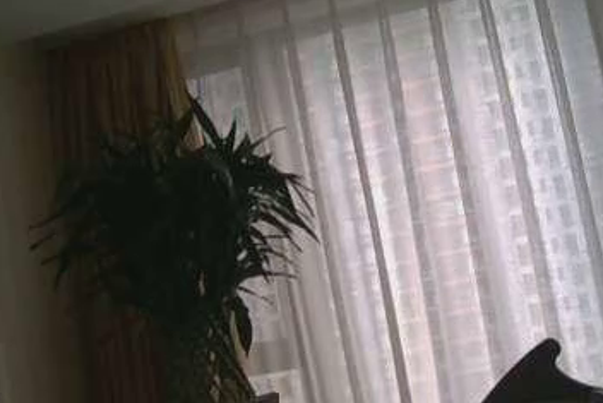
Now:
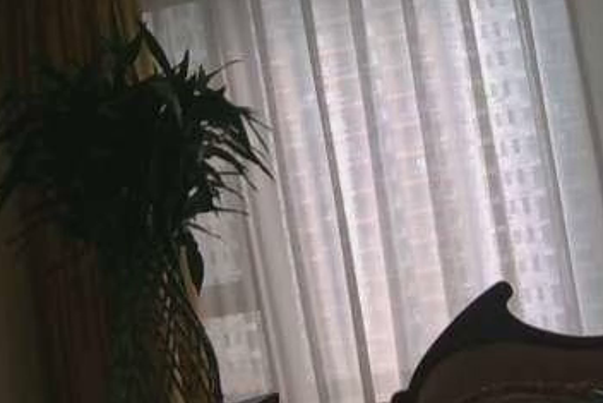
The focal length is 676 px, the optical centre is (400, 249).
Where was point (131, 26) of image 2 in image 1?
[176, 95]
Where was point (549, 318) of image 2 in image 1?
[597, 377]
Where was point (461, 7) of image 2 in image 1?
[494, 60]
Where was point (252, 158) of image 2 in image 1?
[298, 222]
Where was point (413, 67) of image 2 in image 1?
[450, 125]
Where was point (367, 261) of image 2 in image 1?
[409, 317]
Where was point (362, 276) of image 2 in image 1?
[405, 333]
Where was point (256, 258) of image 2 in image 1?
[299, 316]
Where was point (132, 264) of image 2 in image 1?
[184, 331]
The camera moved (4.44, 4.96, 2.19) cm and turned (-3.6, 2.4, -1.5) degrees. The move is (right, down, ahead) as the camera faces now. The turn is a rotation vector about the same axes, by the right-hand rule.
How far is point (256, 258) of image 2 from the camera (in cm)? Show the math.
Same point in image 1: (299, 316)
Lens distortion: small
Without the rotation = (299, 316) rotated by (3.6, -2.4, 1.5) degrees = (269, 271)
Disparity in x = 269 - 256 = 13 px
Pixels from centre = 269 - 400 = -131 px
Depth = (focal length * move right - pixels from centre * move ahead) / disparity = (676 * 4.44 - (-131) * 2.19) / 13 = (3001.44 - (-286.89)) / 13 = 3288.33 / 13 = 252.9 cm
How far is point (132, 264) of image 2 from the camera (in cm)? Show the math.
Same point in image 1: (184, 331)
Lens distortion: small
Without the rotation = (184, 331) rotated by (3.6, -2.4, 1.5) degrees = (152, 283)
Disparity in x = 152 - 132 = 20 px
Pixels from centre = 152 - 400 = -248 px
Depth = (focal length * move right - pixels from centre * move ahead) / disparity = (676 * 4.44 - (-248) * 2.19) / 20 = (3001.44 - (-543.12)) / 20 = 3544.56 / 20 = 177.2 cm
